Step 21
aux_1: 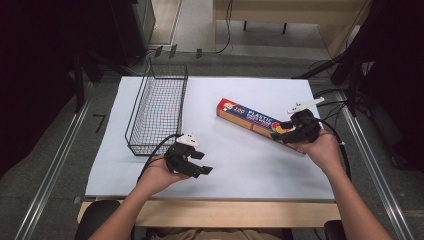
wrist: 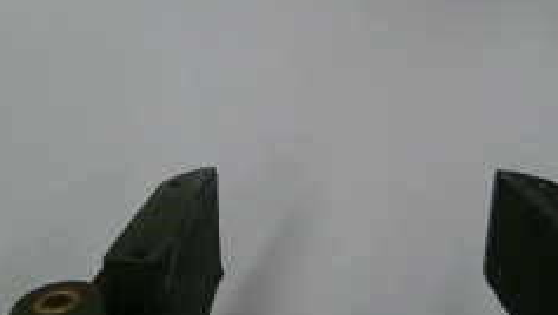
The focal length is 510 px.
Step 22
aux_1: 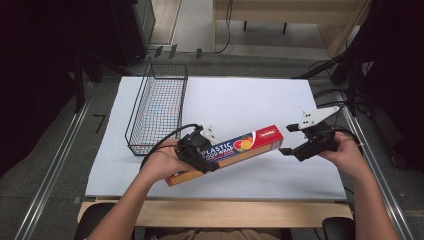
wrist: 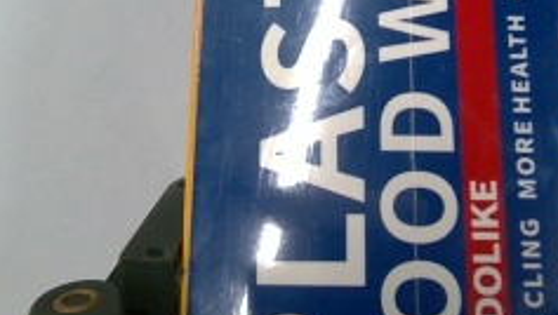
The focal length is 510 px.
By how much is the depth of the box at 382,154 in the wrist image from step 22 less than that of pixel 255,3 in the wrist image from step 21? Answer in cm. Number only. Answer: 12.9
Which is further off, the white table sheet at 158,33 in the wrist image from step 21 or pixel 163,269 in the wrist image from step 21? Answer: white table sheet at 158,33 in the wrist image from step 21
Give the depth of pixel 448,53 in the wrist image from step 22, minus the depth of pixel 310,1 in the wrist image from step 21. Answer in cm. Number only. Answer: -13.1
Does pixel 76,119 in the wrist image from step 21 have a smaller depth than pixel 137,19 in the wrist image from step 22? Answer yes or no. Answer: Yes
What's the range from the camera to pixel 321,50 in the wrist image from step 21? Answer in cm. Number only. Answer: 20.1
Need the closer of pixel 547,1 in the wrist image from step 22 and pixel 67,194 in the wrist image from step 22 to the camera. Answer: pixel 547,1 in the wrist image from step 22
